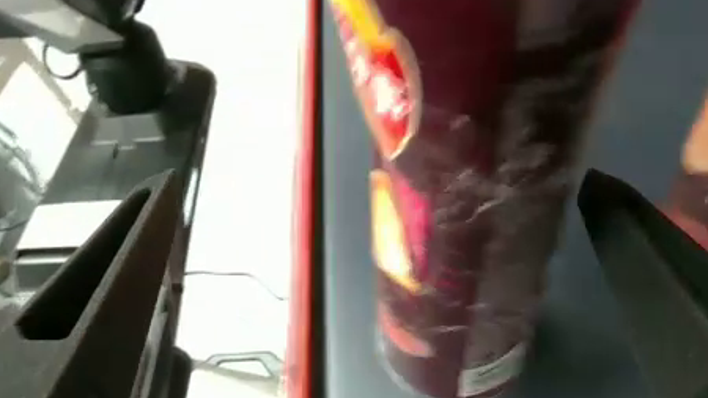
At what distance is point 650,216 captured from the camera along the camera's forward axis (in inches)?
4.08

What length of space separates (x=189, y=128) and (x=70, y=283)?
1.536 ft

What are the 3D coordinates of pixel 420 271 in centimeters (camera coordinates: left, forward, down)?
(-1.8, 13.9, 1.9)

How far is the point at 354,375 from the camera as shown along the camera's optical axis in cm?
22.2

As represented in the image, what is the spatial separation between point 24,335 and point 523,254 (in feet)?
0.349

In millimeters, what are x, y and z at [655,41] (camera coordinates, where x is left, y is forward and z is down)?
(-188, 329, -98)

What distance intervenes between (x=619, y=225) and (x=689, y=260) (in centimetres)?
1.6

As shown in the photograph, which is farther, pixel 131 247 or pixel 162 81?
pixel 162 81

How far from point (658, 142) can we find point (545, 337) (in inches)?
5.15

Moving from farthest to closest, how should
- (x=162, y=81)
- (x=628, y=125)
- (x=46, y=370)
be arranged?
(x=162, y=81) → (x=628, y=125) → (x=46, y=370)

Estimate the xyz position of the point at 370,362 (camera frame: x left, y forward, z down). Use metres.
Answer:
(-0.007, 0.225, 0.071)

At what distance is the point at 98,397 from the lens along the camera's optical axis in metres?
0.081

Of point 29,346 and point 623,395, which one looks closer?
point 29,346

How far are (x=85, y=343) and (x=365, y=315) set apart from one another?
6.74 inches

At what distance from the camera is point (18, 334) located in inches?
3.06

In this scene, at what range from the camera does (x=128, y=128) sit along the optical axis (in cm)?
52.9

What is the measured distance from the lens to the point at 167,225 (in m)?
0.115

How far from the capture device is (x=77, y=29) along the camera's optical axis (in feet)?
1.498

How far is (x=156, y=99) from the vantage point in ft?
1.753

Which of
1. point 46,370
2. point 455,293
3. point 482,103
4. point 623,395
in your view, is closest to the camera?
point 46,370

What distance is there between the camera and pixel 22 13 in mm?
439

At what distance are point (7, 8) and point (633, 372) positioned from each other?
52.2 centimetres

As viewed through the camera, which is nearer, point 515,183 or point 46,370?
point 46,370
